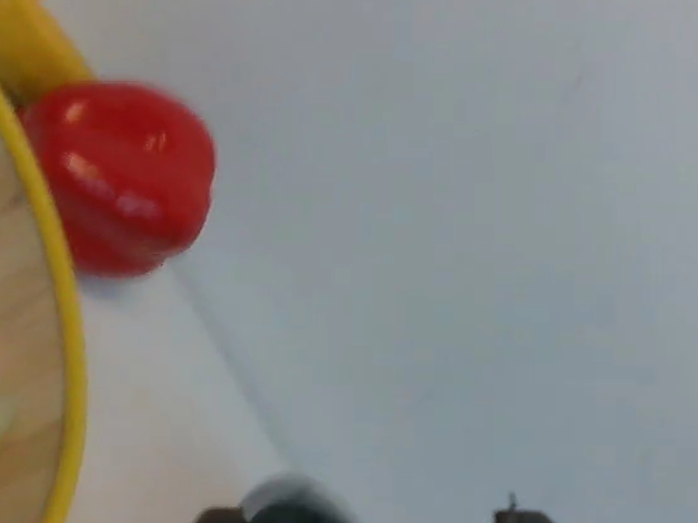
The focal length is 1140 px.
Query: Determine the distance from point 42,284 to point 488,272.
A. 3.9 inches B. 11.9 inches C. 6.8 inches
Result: B
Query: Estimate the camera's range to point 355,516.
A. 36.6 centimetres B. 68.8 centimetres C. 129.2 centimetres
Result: B
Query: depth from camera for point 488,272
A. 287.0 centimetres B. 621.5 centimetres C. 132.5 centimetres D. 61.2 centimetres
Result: D
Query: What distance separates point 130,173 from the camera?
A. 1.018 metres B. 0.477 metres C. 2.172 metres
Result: B
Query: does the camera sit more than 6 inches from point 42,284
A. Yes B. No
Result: A
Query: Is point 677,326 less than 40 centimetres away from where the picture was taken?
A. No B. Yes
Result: A
